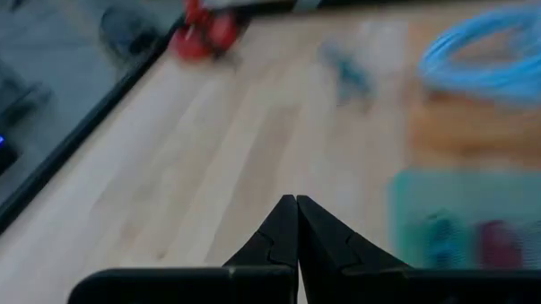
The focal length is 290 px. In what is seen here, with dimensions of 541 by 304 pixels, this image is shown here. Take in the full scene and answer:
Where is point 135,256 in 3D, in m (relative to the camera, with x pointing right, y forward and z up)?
(-0.148, 0.312, -0.114)

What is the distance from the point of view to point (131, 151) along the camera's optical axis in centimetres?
43.5

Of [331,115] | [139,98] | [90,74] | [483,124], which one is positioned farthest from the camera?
[90,74]

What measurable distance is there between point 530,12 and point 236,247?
41.7 centimetres

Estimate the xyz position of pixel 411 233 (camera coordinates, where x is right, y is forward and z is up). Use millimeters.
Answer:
(124, 256, -72)

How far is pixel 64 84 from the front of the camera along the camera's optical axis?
2.797 metres

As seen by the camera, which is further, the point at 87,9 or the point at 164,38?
the point at 87,9

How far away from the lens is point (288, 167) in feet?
1.135

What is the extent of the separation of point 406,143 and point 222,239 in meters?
0.230

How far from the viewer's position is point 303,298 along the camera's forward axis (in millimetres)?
247

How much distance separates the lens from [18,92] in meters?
2.662

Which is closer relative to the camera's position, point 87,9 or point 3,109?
point 3,109

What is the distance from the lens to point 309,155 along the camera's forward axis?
0.350m

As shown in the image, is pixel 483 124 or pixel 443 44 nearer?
pixel 483 124

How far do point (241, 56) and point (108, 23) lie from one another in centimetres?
213.4

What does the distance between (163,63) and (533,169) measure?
2.014 feet

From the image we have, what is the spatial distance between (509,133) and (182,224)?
34.6 cm

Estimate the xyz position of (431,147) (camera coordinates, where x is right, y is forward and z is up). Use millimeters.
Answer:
(177, 318, 5)

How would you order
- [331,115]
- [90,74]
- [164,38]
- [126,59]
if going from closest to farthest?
[331,115] → [164,38] → [126,59] → [90,74]

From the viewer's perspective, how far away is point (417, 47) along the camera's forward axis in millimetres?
444

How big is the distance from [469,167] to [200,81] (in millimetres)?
425

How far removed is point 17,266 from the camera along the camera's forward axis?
339 mm

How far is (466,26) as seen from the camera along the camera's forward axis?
35.2 centimetres
